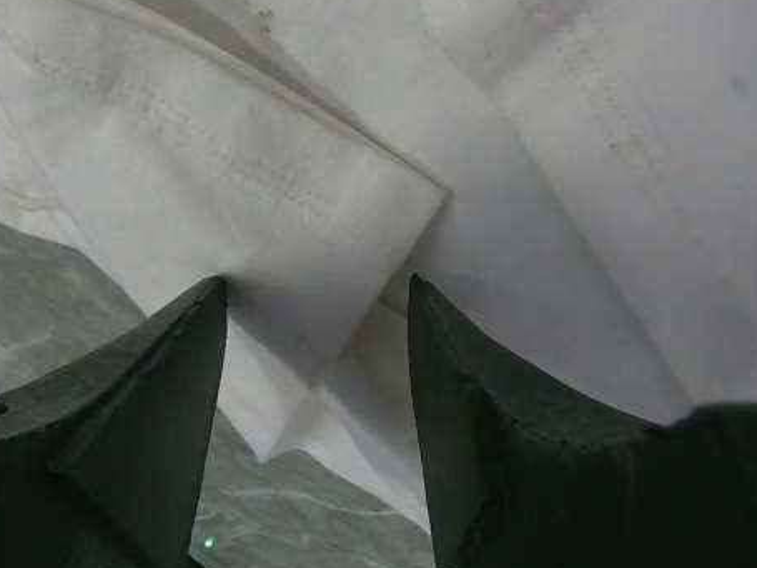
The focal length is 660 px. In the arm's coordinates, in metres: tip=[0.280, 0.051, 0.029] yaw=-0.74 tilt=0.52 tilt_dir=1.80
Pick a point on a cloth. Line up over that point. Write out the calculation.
Cloth: at (581, 17)
Going straight down, the gripper lands at: (314, 294)
Error right in the picture ~ 0.043 m
Error up in the picture ~ 0.065 m
Picture right, in the arm's axes = (cos(yaw), sin(yaw)) = (cos(-0.74), sin(-0.74)) = (0.738, -0.674)
Picture up, in the arm's axes = (-sin(yaw), cos(yaw)) = (0.674, 0.738)
Move = error right * picture right + error up * picture up = 0.043 * (0.738, -0.674) + 0.065 * (0.674, 0.738) = (0.076, 0.019) m
Goal = tip + move = (0.280, 0.051) + (0.076, 0.019) = (0.356, 0.070) m
Length of the move = sqrt(0.076**2 + 0.019**2) = 0.078 m
Already lined up (within 0.02 m)? 0.078 >= 0.02, so no
